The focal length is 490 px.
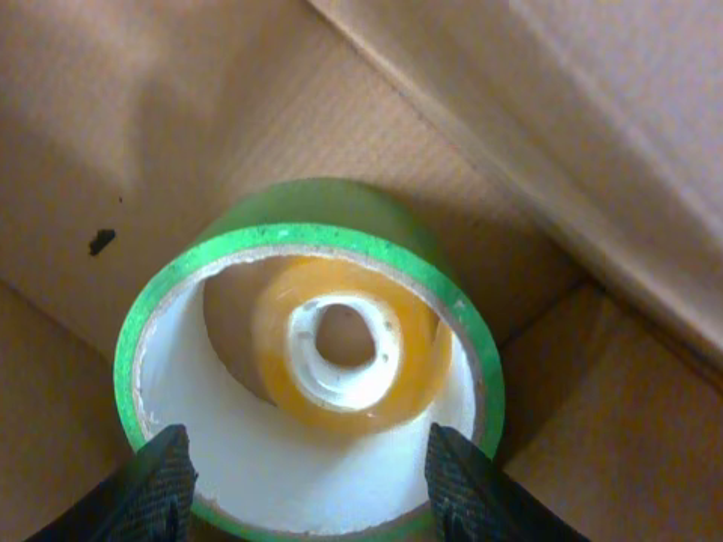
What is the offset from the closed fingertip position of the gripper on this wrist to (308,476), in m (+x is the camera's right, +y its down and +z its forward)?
(-0.006, 0.025, 0.047)

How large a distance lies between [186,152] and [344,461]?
0.103 metres

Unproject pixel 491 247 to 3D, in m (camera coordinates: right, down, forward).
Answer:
(0.038, -0.007, 0.151)

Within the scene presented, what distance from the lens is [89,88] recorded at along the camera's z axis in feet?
0.433

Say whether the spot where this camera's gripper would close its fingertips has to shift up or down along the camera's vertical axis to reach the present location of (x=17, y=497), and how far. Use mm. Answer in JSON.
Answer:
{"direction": "down", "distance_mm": 23}

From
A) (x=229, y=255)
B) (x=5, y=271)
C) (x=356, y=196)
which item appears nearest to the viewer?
(x=229, y=255)

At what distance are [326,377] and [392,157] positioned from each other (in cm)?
7.3

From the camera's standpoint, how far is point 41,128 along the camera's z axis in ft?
0.445

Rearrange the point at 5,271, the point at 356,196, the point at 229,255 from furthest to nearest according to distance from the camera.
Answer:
the point at 5,271 → the point at 356,196 → the point at 229,255

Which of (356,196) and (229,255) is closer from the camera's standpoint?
(229,255)

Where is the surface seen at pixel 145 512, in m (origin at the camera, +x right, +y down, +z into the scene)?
(-0.031, 0.035, 0.067)

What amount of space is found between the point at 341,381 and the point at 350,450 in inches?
0.86

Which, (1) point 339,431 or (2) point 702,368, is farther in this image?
(1) point 339,431

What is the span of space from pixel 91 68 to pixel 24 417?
101 mm

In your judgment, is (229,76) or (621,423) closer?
(621,423)

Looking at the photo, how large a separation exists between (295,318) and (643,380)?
0.092 m

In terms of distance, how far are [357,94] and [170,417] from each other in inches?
3.95

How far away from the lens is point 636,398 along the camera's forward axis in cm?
10.9

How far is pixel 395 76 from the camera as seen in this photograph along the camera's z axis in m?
0.133

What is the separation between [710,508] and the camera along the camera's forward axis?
0.084 metres

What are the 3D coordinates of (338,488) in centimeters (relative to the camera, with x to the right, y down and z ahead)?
(-0.7, 6.1, 13.7)

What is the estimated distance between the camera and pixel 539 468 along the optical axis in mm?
112

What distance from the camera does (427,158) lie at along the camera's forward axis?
0.141 meters

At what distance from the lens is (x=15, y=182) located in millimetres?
141

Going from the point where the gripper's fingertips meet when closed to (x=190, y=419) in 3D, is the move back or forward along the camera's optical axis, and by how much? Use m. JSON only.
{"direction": "forward", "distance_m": 0.038}

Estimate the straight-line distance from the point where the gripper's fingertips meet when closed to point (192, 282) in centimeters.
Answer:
4.2

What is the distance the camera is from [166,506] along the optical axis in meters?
0.076
